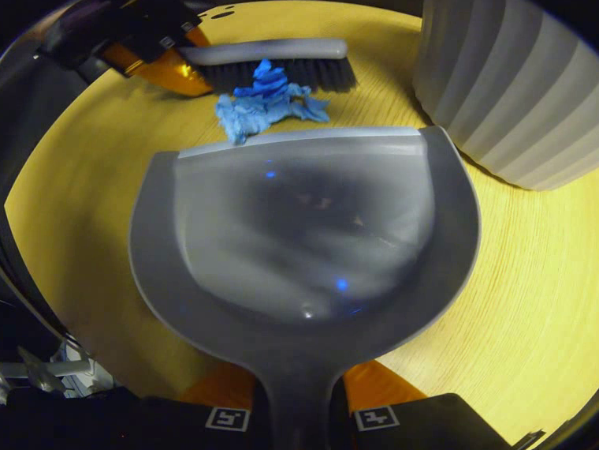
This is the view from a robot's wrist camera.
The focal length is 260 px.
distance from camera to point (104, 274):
0.156 m
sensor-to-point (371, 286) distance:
0.136 m
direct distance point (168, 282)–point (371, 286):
0.121 m
